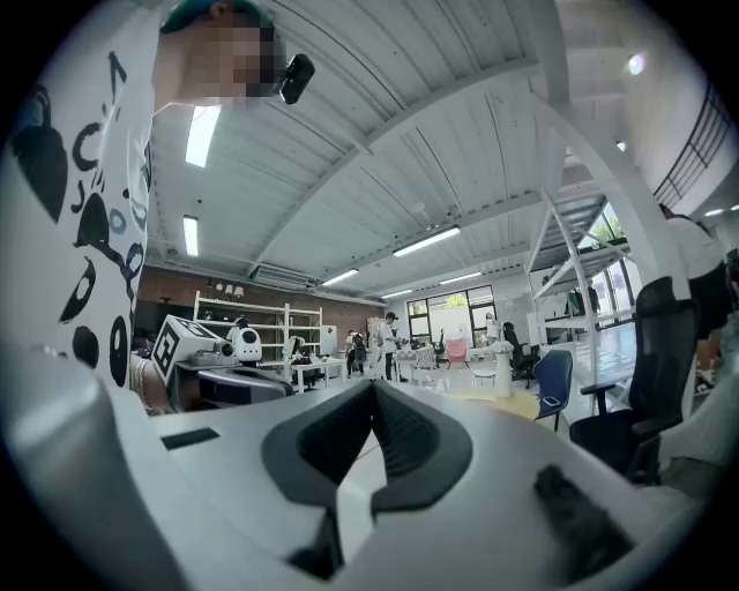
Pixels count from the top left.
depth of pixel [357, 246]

Roughly 11.2 feet

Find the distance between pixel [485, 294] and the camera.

Roughly 16.1 feet

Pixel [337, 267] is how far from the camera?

Roughly 14.0 feet

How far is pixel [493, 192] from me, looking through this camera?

Roughly 6.6 feet

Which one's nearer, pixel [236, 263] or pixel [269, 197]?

Pixel [269, 197]

